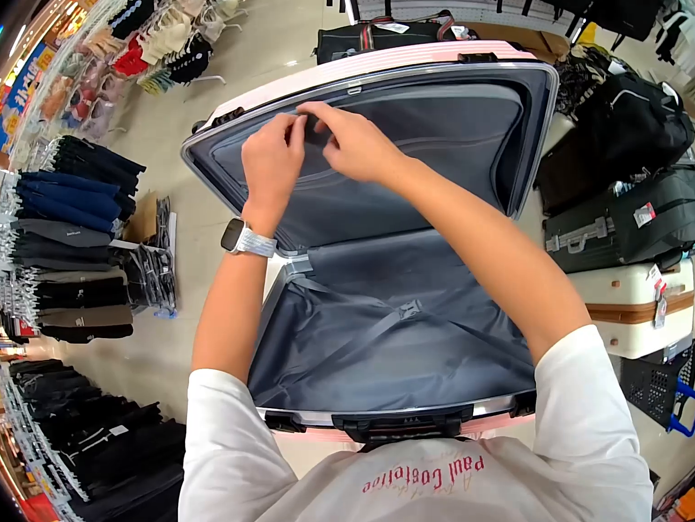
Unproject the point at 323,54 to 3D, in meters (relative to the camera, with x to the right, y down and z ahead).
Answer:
(-0.074, -0.537, 0.587)

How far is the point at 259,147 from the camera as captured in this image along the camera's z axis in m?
0.284

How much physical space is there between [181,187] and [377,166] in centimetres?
178.1

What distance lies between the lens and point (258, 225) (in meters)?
0.313

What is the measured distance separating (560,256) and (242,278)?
1361 millimetres

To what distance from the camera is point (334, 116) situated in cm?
30.1

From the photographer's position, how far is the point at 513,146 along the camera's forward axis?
0.422m

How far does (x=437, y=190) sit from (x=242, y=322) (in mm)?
256

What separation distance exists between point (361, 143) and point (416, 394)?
446 millimetres

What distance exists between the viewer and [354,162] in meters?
0.302

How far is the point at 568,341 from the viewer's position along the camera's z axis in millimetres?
175

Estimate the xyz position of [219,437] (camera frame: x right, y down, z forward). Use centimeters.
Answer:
(-12.4, 16.5, 20.5)

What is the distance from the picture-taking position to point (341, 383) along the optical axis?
55.5 centimetres

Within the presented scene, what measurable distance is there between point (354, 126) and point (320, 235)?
0.375 meters

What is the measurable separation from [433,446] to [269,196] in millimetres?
352

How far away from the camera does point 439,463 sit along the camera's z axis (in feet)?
0.775

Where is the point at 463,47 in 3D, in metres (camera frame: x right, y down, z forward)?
(0.166, -0.319, 0.302)

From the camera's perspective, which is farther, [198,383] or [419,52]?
[419,52]

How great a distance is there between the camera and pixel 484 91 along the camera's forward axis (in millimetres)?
302
